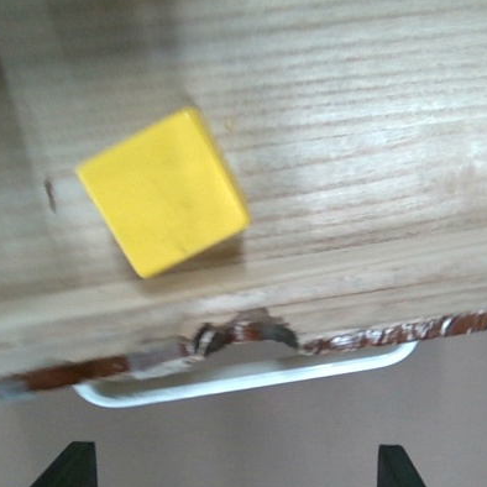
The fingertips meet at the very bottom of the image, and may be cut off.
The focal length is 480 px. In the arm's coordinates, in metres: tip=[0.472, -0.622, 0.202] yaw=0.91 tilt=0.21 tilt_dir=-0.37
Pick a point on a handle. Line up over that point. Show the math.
Handle: pixel (239, 376)
Where the gripper would land: (236, 377)
Offset right in the picture ≈ 0.002 m
Offset up in the picture ≈ 0.000 m
Picture right, in the arm's axes = (cos(yaw), sin(yaw)) = (cos(0.91), sin(0.91)) = (0.614, 0.790)
Picture up, in the arm's axes = (-sin(yaw), cos(yaw)) = (-0.790, 0.614)
Move = offset right × picture right + offset up × picture up = 0.002 × (0.614, 0.790) + 0.000 × (-0.790, 0.614) = (0.001, 0.002) m
Goal = tip + move = (0.472, -0.622) + (0.001, 0.002) = (0.473, -0.620) m
Distance to move = √(0.001² + 0.002²) = 0.002 m
Lined up already (within 0.02 m)? 0.002 < 0.02, so yes
